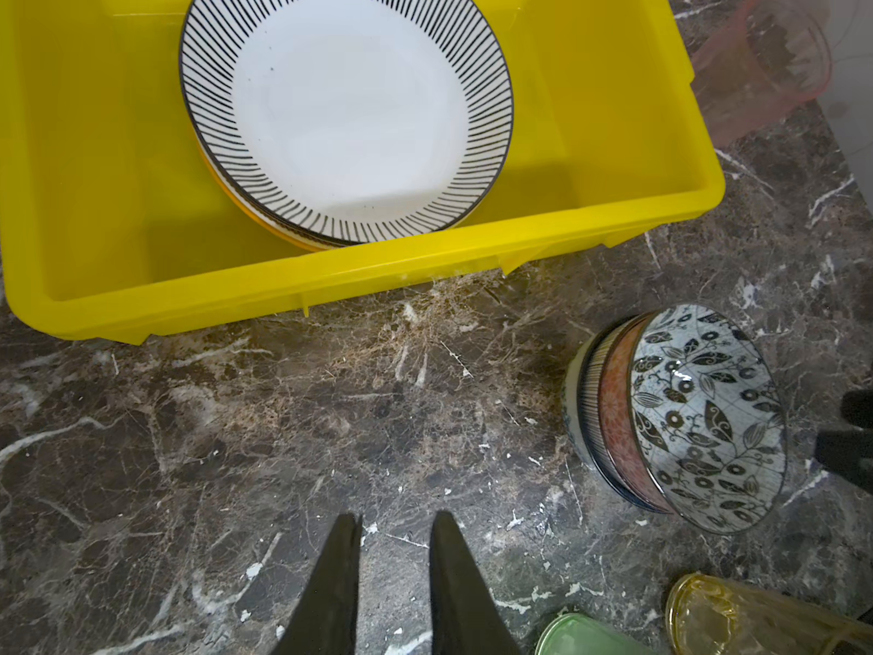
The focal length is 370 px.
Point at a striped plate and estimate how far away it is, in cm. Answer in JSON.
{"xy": [347, 121], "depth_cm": 25.3}
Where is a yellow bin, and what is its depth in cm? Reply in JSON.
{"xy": [62, 238], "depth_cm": 15.6}
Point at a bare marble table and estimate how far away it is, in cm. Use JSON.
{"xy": [128, 452], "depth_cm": 22.1}
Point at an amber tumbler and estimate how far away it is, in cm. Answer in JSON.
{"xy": [724, 617], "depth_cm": 24.1}
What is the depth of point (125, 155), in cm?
24.0
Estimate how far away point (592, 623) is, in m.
0.257
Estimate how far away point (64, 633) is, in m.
0.201
